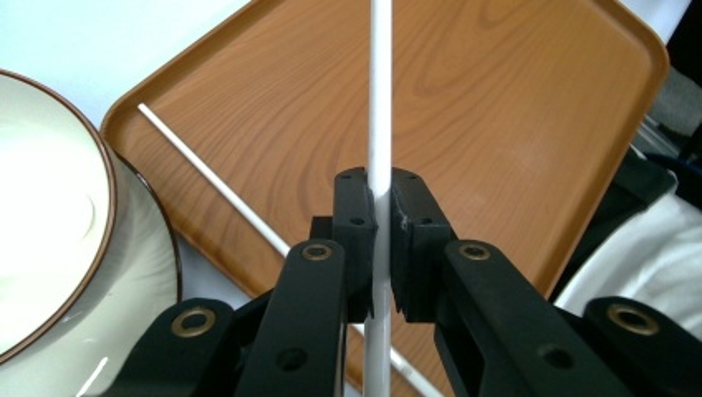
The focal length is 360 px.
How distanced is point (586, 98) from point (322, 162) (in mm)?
226

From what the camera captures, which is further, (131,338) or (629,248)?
(629,248)

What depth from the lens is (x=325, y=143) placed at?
0.747 feet

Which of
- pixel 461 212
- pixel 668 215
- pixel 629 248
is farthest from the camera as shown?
pixel 668 215

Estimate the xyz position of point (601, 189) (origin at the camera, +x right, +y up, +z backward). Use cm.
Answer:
(17.7, 0.7, -25.2)

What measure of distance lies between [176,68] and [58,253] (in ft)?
0.391

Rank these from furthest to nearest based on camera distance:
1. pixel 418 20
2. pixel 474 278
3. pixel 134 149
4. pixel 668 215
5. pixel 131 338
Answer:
pixel 668 215, pixel 418 20, pixel 134 149, pixel 131 338, pixel 474 278

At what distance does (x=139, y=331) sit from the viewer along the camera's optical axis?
0.174 metres

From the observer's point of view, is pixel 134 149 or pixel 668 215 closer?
pixel 134 149

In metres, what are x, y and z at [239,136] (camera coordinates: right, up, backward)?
(-0.068, 0.038, -0.218)

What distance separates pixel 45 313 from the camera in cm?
16.5

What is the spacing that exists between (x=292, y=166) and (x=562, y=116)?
212 mm

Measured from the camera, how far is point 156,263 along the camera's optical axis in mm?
179

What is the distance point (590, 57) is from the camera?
302 mm

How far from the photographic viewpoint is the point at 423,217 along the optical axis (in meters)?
0.085

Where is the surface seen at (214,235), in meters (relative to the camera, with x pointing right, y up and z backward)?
(-0.076, -0.021, -0.200)

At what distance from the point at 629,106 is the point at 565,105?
0.065 metres

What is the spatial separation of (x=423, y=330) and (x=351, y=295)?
14.2cm

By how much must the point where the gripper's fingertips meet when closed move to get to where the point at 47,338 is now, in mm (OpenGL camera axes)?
(-110, -39, -5)

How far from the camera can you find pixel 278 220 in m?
0.209

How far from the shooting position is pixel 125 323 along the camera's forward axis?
0.577 feet

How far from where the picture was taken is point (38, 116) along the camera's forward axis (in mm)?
146

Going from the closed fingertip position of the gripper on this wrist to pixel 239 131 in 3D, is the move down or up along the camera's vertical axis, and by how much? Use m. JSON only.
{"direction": "up", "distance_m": 0.048}

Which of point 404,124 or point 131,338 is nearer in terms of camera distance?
point 131,338

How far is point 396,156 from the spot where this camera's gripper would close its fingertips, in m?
0.129

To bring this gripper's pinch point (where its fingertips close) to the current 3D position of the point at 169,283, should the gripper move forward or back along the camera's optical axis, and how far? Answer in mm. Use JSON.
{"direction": "forward", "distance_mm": 56}

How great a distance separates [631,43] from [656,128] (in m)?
1.202
